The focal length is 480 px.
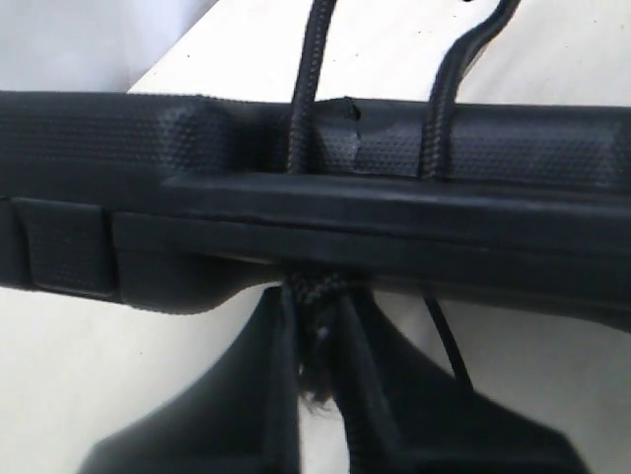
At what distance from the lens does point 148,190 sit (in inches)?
4.59

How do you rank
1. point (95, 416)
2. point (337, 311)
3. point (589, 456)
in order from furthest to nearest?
point (95, 416) > point (589, 456) > point (337, 311)

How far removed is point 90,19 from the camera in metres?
0.38

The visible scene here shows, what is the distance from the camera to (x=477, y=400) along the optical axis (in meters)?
0.07

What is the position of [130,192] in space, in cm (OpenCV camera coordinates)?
(-4.4, -0.6, 11.8)

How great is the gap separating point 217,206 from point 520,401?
0.21m

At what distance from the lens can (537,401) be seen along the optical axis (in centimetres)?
24.7

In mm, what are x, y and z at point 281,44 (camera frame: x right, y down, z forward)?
(-27, -144, 414)

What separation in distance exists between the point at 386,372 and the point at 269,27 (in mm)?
403

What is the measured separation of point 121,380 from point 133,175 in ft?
0.78

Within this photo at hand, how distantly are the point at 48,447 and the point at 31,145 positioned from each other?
25.6cm

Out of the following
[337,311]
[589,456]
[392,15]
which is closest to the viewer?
[337,311]

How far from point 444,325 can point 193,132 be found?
0.21m

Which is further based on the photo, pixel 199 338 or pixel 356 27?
pixel 356 27

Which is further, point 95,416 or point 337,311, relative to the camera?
point 95,416

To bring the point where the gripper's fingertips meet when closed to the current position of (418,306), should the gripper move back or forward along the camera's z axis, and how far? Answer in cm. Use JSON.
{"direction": "forward", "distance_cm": 16.3}

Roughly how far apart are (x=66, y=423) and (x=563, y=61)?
1.318ft

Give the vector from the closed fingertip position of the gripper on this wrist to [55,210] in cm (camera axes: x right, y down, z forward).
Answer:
(-6.8, -3.3, 0.6)

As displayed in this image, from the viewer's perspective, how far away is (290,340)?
3.80 inches

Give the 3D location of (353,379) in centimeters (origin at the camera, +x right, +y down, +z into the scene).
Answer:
(0.8, 3.1, 9.3)

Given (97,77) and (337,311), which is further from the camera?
(97,77)

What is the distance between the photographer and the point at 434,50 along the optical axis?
36.8 cm

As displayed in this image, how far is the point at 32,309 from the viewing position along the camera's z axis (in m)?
0.35

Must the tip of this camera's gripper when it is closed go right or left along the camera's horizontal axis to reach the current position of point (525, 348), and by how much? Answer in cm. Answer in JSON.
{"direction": "right", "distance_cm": 11.0}

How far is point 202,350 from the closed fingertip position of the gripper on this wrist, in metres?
0.21

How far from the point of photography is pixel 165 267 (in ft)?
0.40

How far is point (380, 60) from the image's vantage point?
0.38m
